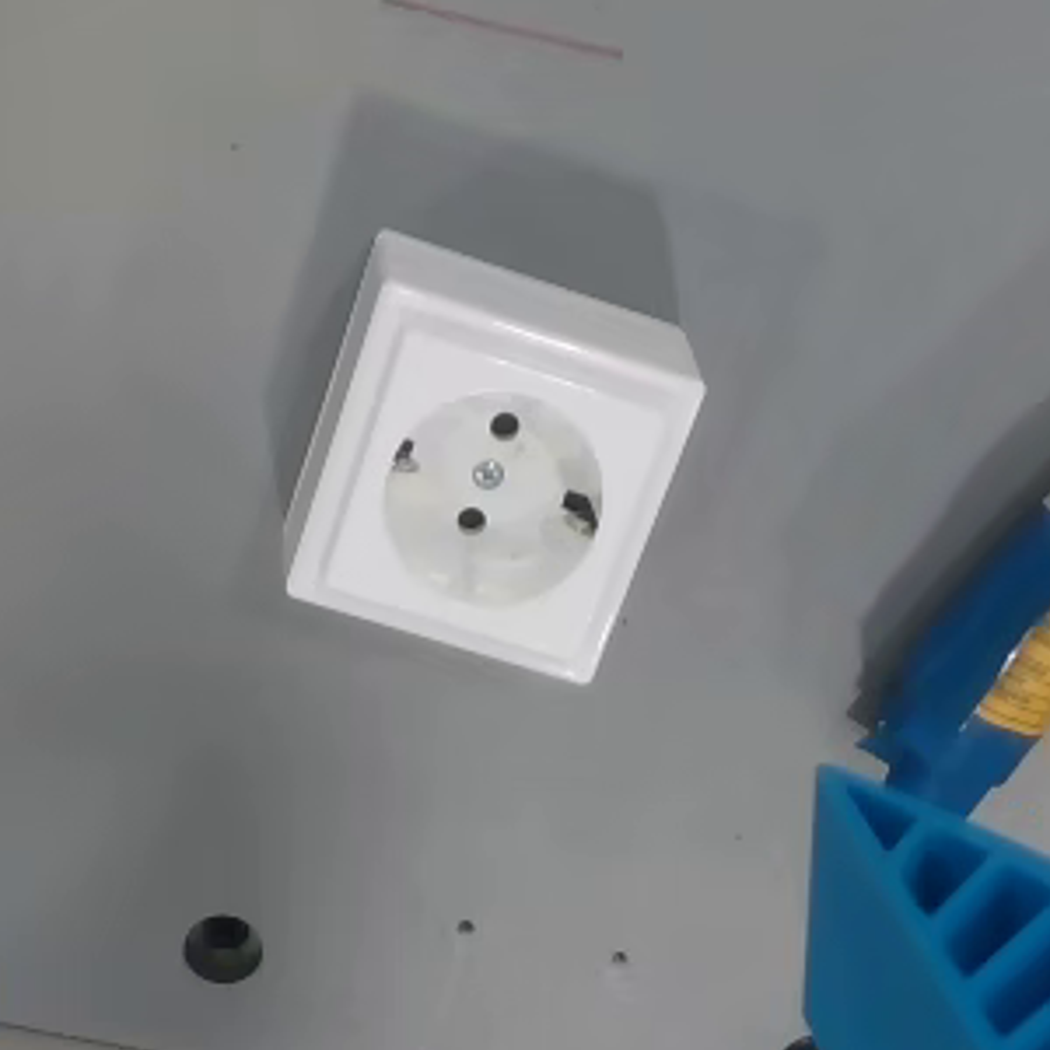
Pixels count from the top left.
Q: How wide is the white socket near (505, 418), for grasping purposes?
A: The white socket near (505, 418): about 6 cm.
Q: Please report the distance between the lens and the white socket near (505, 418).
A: Around 39 cm.
